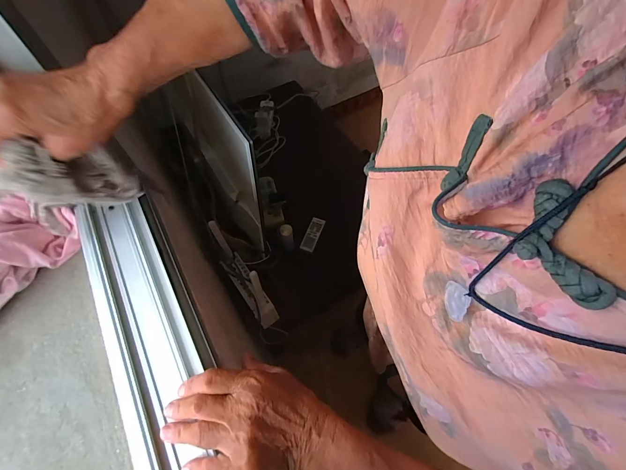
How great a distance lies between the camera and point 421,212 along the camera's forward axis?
235mm

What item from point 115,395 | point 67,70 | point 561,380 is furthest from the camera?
point 115,395

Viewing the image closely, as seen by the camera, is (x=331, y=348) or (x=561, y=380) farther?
(x=331, y=348)

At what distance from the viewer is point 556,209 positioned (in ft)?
0.465

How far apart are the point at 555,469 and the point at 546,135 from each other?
19.1 centimetres

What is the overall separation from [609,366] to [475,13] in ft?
0.656

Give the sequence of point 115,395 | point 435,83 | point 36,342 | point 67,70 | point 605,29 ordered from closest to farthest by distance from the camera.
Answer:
point 605,29 < point 435,83 < point 67,70 < point 115,395 < point 36,342

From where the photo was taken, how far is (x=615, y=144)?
0.127m

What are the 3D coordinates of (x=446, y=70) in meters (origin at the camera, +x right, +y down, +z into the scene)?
(0.086, -0.106, 0.193)

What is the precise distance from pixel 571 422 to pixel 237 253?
2.424 ft

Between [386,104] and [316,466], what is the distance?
1.044ft

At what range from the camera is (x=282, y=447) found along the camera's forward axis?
0.853 ft

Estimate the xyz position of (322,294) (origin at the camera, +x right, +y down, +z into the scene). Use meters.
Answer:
(0.033, 0.216, 1.081)

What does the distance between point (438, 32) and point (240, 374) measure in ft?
1.013

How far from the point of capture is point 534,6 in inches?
5.52

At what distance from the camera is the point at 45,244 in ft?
1.321

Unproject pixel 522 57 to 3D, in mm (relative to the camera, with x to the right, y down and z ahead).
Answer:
(109, -92, 155)

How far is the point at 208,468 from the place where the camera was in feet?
0.820

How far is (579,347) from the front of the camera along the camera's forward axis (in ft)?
0.510

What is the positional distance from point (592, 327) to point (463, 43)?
0.565 ft

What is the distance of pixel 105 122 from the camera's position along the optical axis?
0.872ft

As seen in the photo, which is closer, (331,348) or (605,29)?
(605,29)

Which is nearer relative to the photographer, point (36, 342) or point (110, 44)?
point (110, 44)
